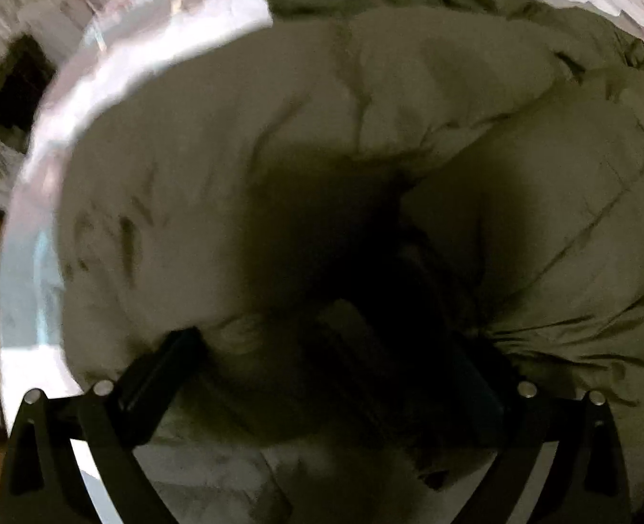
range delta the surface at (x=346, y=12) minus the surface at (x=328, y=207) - 56 millimeters
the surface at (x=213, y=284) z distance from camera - 101 millimeters
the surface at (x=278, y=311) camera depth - 107 millimeters
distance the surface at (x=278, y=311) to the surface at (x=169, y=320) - 46 millimeters
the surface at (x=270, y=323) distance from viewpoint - 108 millimeters
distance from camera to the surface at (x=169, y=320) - 106 millimeters
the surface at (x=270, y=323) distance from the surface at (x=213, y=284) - 26 millimeters
